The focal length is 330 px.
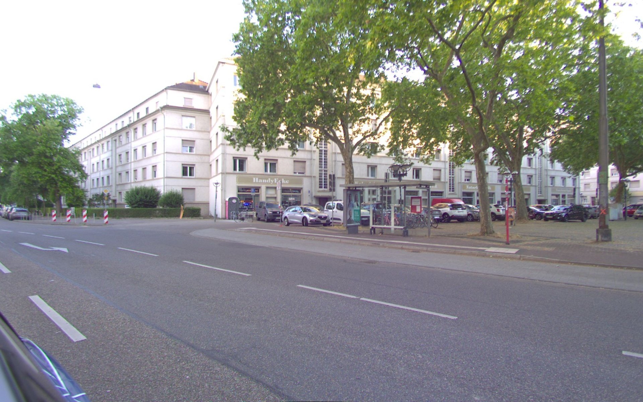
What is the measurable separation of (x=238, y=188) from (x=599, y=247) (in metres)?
31.1

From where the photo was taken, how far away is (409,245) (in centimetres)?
1301

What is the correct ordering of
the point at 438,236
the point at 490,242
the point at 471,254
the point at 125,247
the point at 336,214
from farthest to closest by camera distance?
the point at 336,214
the point at 438,236
the point at 490,242
the point at 125,247
the point at 471,254

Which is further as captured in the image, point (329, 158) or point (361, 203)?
point (329, 158)

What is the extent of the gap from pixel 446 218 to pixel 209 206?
29.3 meters

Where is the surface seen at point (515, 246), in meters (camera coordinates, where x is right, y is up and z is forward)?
(7.07, -1.61, 11.87)

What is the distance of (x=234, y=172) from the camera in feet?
119

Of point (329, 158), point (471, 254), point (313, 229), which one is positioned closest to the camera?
point (471, 254)

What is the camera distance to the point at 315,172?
40489mm

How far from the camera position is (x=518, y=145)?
28063mm

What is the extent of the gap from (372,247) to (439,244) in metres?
2.58

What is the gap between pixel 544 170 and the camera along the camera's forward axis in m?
60.3

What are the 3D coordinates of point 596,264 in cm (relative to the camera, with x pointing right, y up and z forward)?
(767, -173, 914)

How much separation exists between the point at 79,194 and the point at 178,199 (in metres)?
21.9

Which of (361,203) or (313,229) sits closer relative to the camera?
(361,203)

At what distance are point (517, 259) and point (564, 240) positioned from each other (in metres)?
4.90

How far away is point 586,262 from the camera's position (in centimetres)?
930

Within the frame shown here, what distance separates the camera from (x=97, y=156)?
63.6m

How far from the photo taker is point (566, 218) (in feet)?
91.4

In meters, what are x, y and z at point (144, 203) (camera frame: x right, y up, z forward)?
(-19.15, -0.41, 37.20)

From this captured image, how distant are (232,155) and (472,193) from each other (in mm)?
37663

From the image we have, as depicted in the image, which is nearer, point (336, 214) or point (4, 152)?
point (336, 214)

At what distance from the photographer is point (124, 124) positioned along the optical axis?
54166mm
